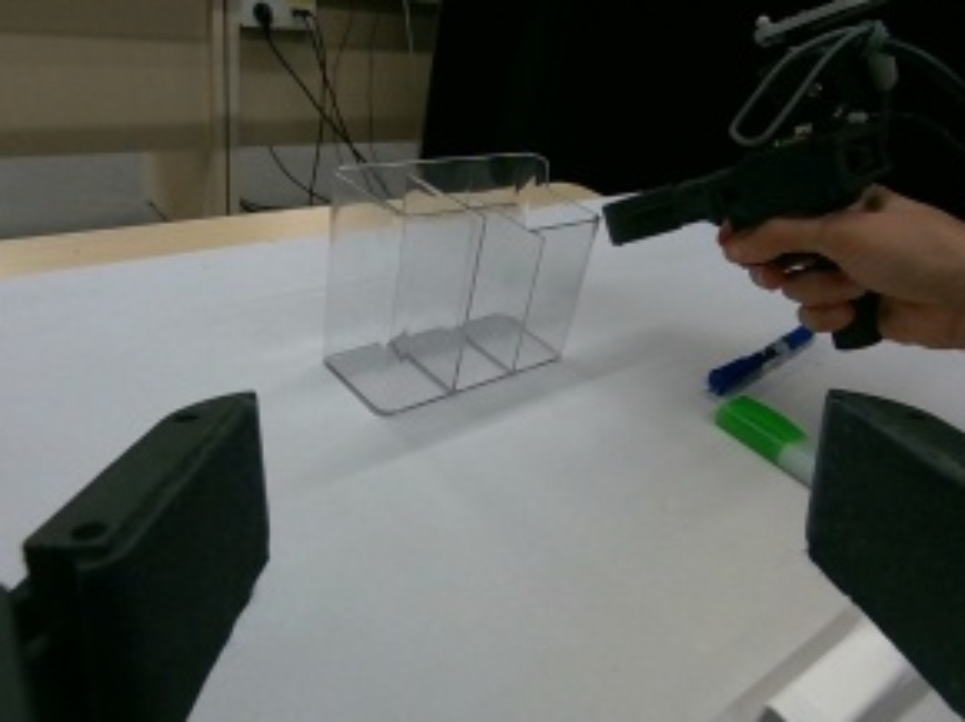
Can I get the width of the organizer? Answer: 13.3 cm
What distance separates the green marker at (743, 417) from the pen at (733, 374)? Answer: 4.9 cm
Find the depth of the white eraser block. Answer: 22.8 cm
